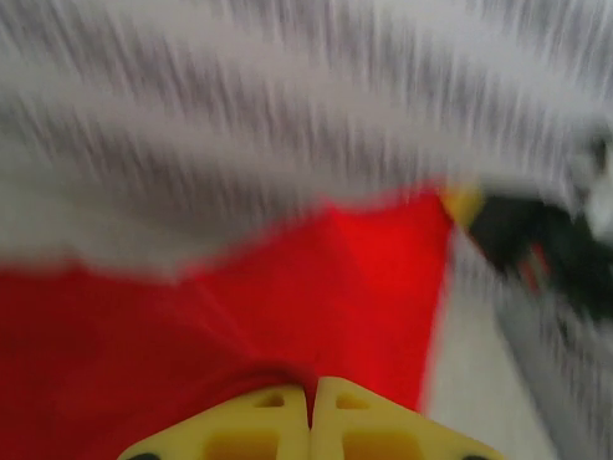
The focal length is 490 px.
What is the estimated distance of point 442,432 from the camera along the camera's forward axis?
0.232 ft

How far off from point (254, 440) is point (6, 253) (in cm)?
54.7

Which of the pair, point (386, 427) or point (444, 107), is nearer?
point (386, 427)

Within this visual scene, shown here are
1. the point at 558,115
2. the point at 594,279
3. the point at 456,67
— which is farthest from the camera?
the point at 558,115

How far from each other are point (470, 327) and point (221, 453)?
90.1 cm

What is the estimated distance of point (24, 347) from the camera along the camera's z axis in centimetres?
42.6

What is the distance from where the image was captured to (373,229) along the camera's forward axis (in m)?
0.374

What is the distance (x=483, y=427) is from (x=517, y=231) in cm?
52.5

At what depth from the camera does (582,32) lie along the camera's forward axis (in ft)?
1.899

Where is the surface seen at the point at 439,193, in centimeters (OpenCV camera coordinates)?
(10.3, -2.8, 37.7)

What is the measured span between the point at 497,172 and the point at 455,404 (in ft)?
1.176

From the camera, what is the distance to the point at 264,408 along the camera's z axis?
0.078 metres

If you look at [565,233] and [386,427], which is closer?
[386,427]

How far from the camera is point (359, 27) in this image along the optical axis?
53.6 centimetres

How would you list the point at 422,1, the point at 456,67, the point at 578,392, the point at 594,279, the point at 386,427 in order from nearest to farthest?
the point at 386,427
the point at 594,279
the point at 422,1
the point at 456,67
the point at 578,392

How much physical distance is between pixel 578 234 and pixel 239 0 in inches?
15.20

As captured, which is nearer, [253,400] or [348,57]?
[253,400]

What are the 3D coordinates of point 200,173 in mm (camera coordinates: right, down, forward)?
(-141, -75, 651)

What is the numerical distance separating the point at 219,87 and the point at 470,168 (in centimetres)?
38.2

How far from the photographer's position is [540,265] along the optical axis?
0.321m

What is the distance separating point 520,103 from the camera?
0.643m

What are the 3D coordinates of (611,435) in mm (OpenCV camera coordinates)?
(499, 337, 796)

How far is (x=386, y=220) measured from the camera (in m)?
0.376
